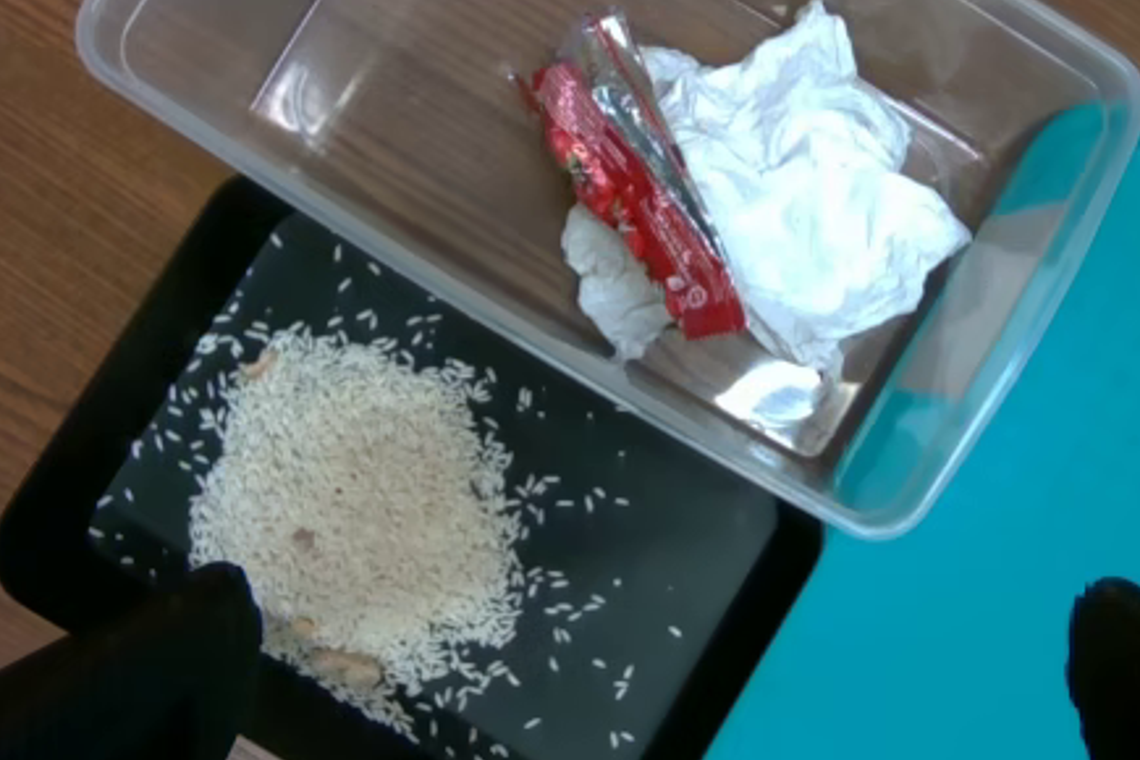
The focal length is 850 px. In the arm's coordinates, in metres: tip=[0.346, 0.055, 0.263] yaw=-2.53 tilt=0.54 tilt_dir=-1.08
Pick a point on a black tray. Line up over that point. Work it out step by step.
Black tray: pixel (708, 549)
Spot straight below the gripper: (618, 440)
Offset right in the image ~ 0.040 m
Offset up in the image ~ -0.046 m
Image right, in the arm's axes = (cos(yaw), sin(yaw)) = (cos(-2.53), sin(-2.53)) = (-0.819, -0.574)
Image up, in the arm's axes = (-sin(yaw), cos(yaw)) = (0.574, -0.819)
Move = offset right * image right + offset up * image up = 0.040 * (-0.819, -0.574) + (-0.046) * (0.574, -0.819) = (-0.059, 0.015) m
Target = tip + move = (0.346, 0.055) + (-0.059, 0.015) = (0.287, 0.070) m
Length of the move = sqrt((-0.059)**2 + 0.015**2) = 0.061 m
Lined up before the move (within 0.02 m)? 0.061 >= 0.02, so no
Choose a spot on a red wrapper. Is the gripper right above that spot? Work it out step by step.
Red wrapper: pixel (588, 90)
Spot straight below the gripper: (618, 440)
Offset right in the image ~ -0.014 m
Offset up in the image ~ 0.135 m
Image right, in the arm's axes = (cos(yaw), sin(yaw)) = (cos(-2.53), sin(-2.53)) = (-0.819, -0.574)
Image up, in the arm's axes = (-sin(yaw), cos(yaw)) = (0.574, -0.819)
Move = offset right * image right + offset up * image up = -0.014 * (-0.819, -0.574) + 0.135 * (0.574, -0.819) = (0.089, -0.103) m
Target = tip + move = (0.346, 0.055) + (0.089, -0.103) = (0.435, -0.048) m
Length of the move = sqrt(0.089**2 + (-0.103)**2) = 0.136 m
Lined up (within 0.02 m)? 0.136 >= 0.02, so no
